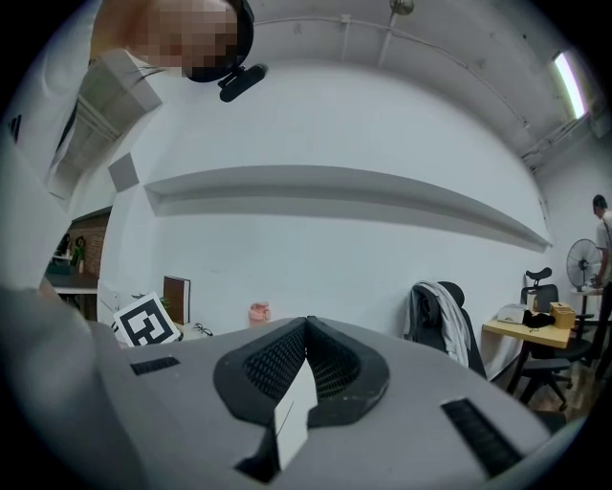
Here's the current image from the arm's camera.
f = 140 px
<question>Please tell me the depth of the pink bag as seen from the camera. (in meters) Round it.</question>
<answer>~0.50 metres</answer>
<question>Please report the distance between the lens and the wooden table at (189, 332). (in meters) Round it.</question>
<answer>~0.48 metres</answer>
